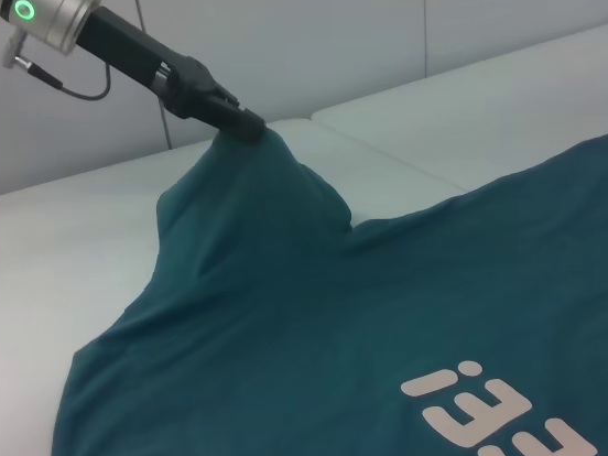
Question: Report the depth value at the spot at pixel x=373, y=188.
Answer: Around 25.4 inches

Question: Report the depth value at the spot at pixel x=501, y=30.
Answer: Around 38.9 inches

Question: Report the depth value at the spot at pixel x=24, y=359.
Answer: Around 18.6 inches

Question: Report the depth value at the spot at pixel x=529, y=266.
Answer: Around 19.0 inches

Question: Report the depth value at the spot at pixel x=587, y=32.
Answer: Around 41.3 inches

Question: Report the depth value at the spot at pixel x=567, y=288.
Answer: Around 17.9 inches

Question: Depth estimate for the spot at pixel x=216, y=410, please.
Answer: Around 15.5 inches

